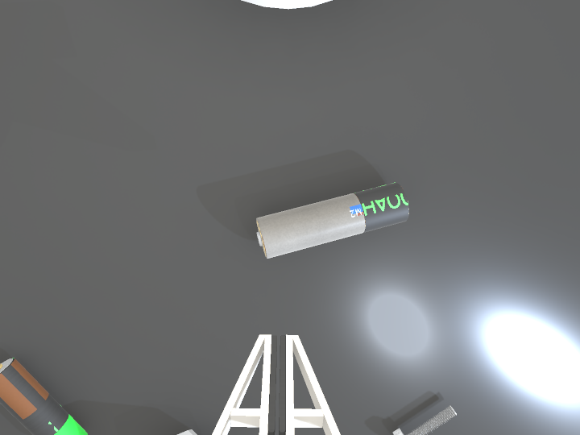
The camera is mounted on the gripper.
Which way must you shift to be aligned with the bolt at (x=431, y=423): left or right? Right
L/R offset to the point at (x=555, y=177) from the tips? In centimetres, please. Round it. Right 14 cm
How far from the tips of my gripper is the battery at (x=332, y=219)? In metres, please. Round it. Roughly 0.07 m
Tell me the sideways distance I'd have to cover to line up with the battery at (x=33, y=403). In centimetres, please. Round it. Left 11 cm
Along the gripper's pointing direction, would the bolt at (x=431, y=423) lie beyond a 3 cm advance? Yes
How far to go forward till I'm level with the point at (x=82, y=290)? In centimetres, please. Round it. Roughly 5 cm
